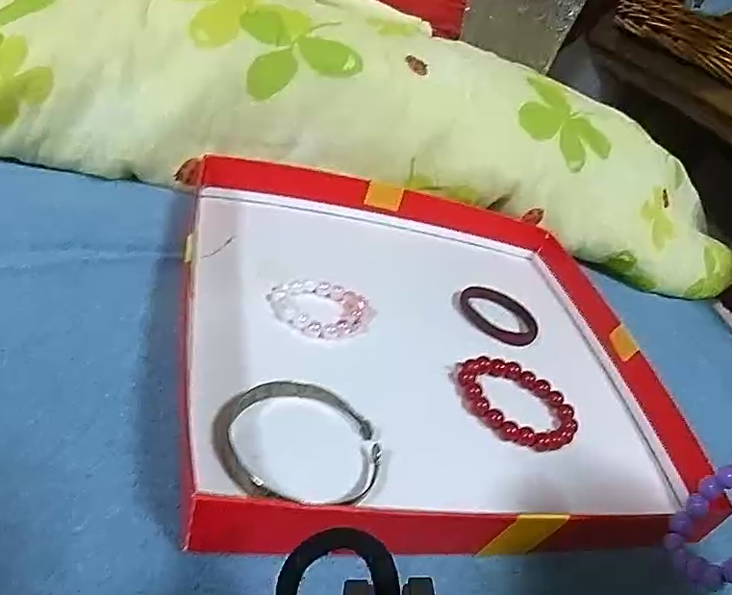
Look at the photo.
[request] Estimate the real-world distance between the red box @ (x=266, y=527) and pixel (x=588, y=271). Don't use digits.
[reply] four hundred eighteen millimetres
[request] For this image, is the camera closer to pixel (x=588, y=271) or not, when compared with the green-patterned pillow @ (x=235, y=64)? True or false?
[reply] false
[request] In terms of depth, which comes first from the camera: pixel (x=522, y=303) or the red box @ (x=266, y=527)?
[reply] the red box @ (x=266, y=527)
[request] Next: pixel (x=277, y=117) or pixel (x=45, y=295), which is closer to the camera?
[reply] pixel (x=45, y=295)
